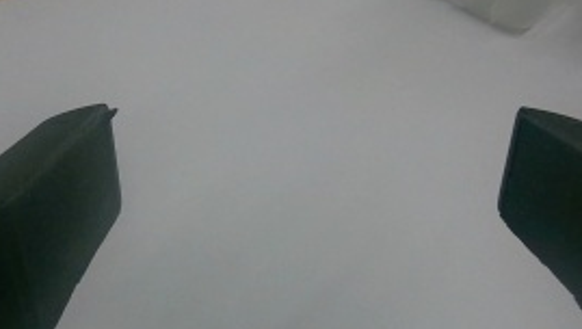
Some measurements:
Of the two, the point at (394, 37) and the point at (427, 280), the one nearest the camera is the point at (427, 280).
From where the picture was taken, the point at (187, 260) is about two hundred twenty-eight millimetres away.
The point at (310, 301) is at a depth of two hundred twenty-four millimetres.
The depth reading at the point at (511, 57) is three hundred eighty-one millimetres.
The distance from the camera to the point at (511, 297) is two hundred forty millimetres.
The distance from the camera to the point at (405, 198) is two hundred seventy-three millimetres.
